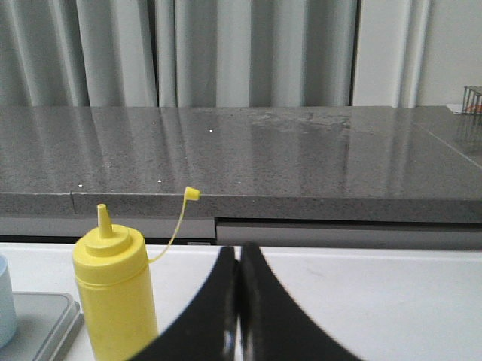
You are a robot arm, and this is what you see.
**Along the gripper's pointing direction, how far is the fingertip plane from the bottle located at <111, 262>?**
15.9 centimetres

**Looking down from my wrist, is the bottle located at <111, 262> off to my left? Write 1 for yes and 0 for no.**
1

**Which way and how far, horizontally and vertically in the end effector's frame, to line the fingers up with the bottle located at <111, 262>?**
10.8 centimetres to the left and 10.4 centimetres down

